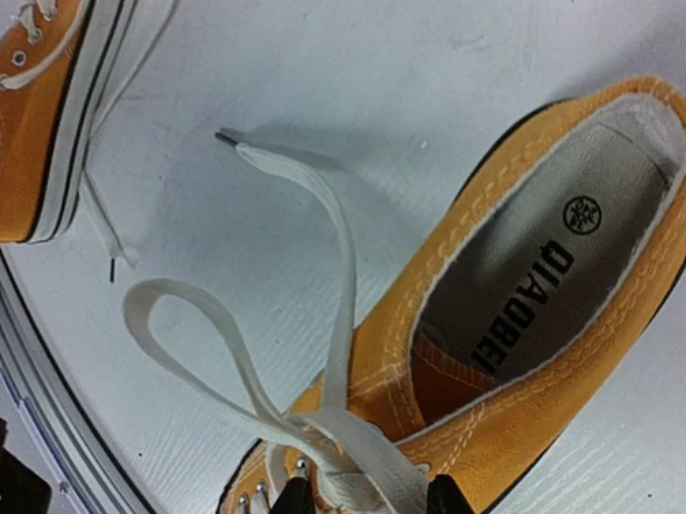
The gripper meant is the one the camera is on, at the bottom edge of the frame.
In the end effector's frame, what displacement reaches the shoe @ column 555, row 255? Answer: Right: 2.0 in, up: 1.2 in, forward: 2.1 in.
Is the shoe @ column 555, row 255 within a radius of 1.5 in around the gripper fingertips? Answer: Nope.
